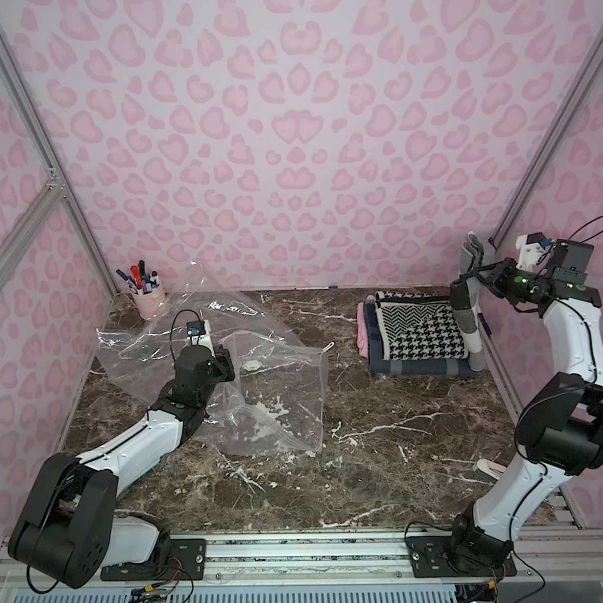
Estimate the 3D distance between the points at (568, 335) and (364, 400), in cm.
50.0
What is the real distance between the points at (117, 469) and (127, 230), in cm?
80.6
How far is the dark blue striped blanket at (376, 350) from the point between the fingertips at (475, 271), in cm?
31.0
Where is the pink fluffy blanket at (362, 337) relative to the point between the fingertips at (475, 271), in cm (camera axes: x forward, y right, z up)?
19.2, -21.9, -16.4
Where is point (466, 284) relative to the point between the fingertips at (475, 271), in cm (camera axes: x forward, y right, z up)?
-5.2, -4.7, -3.6
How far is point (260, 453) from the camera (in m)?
0.891
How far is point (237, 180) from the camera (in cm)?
99.3
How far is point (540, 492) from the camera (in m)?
0.562
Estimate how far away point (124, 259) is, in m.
1.179
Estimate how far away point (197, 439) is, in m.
0.916
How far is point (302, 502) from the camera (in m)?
0.823
